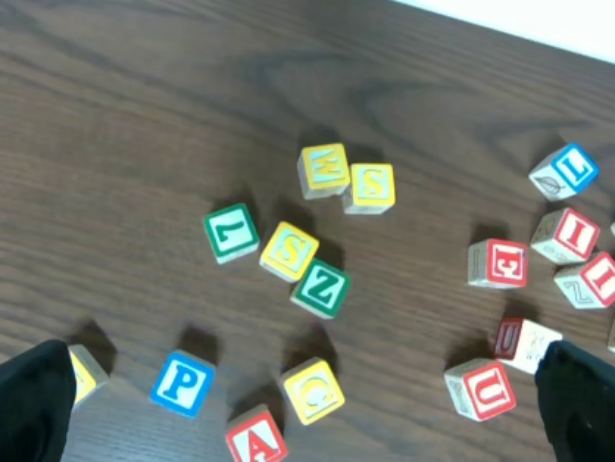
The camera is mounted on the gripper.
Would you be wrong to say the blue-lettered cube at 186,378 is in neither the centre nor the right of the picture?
no

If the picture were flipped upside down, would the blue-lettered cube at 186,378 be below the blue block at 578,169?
no

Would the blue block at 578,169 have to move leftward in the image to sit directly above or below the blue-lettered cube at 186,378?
yes

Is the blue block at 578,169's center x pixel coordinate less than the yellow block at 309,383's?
no

